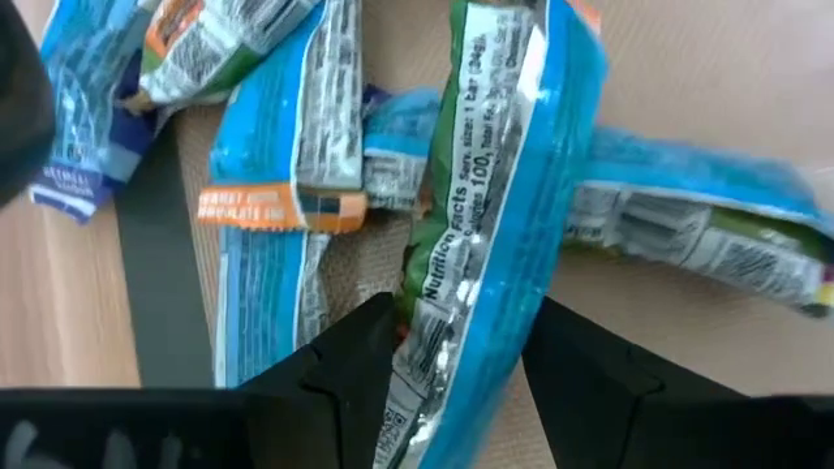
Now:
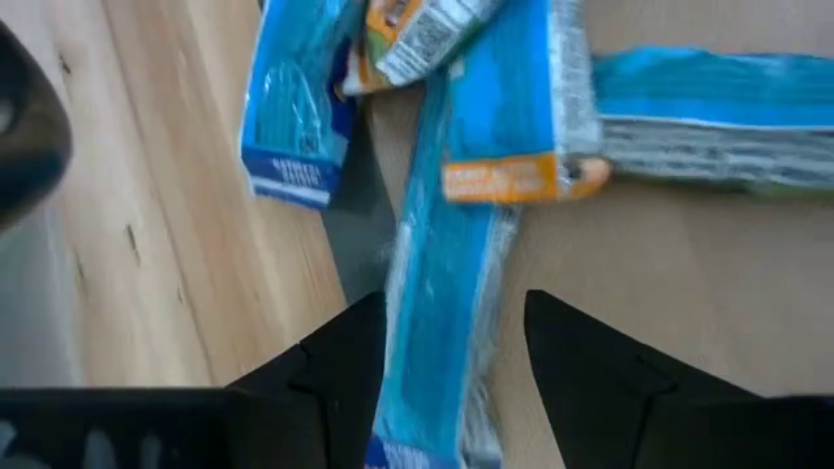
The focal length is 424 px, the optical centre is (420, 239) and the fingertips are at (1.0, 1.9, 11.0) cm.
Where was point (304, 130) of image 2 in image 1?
[75, 138]
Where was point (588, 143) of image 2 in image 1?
[341, 177]
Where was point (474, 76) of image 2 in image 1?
[242, 102]
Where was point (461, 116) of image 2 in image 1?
[221, 140]
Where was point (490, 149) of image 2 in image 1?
[242, 174]
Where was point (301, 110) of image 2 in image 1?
[74, 116]
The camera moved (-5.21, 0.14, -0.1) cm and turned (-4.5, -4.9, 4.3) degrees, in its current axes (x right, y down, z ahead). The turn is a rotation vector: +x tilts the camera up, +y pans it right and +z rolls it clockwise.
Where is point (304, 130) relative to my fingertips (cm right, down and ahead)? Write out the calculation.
Match in image 1: (75, 138)
Lens distortion: small
Without the rotation = (75, 138) rotated by (4.5, 4.9, -4.3) degrees = (118, 134)
Shift in x = 118 - 304 = -186 px
Pixels from centre = 118 - 420 = -302 px
Depth = (focal length · move right - pixels from centre · move ahead) / shift = (424 · (-5.21) - (-302) · (-0.1)) / (-186) = (-2209.04 - 30.2) / (-186) = -2239.24 / (-186) = 12.0 cm
Right of the camera = (x - centre x) · depth / focal length = (304 - 420) · 12.0 / 424 = -3.3 cm
Down from the camera = (y - centre y) · depth / focal length = (130 - 239) · 12.0 / 424 = -3.1 cm
From the fingertips = (right, down, depth) - fingertips = (-3.3, -3.1, 12.0) - (1.0, 1.9, 11.0) = (-4.3, -5.0, 1.0) cm
Between the fingers? no
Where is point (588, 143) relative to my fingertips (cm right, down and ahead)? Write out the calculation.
Match in image 1: (341, 177)
Lens distortion: small
Without the rotation = (341, 177) rotated by (4.5, 4.9, -4.3) degrees = (372, 148)
Shift in x = 372 - 588 = -216 px
Pixels from centre = 372 - 420 = -48 px
Depth = (focal length · move right - pixels from centre · move ahead) / shift = (424 · (-5.21) - (-48) · (-0.1)) / (-216) = (-2209.04 - 4.8) / (-216) = -2213.84 / (-216) = 10.2 cm
Right of the camera = (x - centre x) · depth / focal length = (588 - 420) · 10.2 / 424 = 4.0 cm
Down from the camera = (y - centre y) · depth / focal length = (143 - 239) · 10.2 / 424 = -2.3 cm
From the fingertips = (right, down, depth) - fingertips = (4.0, -2.3, 10.2) - (1.0, 1.9, 11.0) = (3.0, -4.2, -0.8) cm
Between the fingers? no
